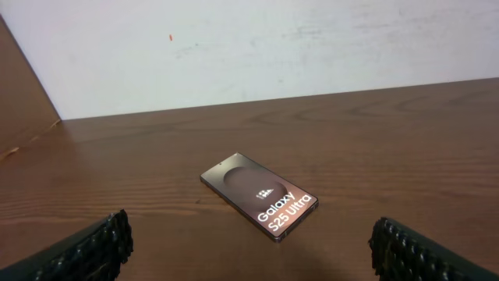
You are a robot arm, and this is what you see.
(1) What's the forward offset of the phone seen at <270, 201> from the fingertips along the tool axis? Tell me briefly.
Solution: 17.9 centimeters ahead.
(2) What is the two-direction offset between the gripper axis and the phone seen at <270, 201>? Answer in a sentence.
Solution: It's 2.5 centimeters to the right and 13.5 centimeters down in the gripper's frame.
